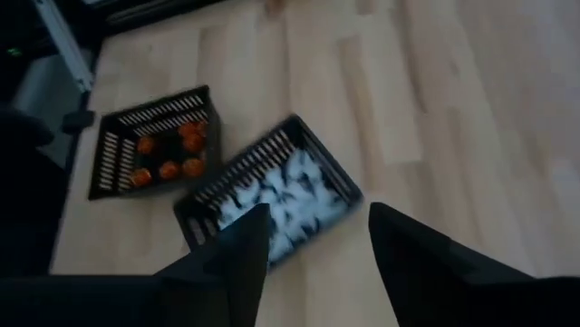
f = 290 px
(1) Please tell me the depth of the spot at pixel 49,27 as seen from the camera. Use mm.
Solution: 431 millimetres
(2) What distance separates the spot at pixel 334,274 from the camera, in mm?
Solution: 279 millimetres
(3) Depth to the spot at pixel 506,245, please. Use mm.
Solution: 250 millimetres
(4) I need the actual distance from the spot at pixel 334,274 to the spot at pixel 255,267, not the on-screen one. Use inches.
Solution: 8.6 inches
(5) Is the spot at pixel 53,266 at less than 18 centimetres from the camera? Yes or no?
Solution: no
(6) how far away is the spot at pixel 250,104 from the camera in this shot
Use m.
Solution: 0.374 metres
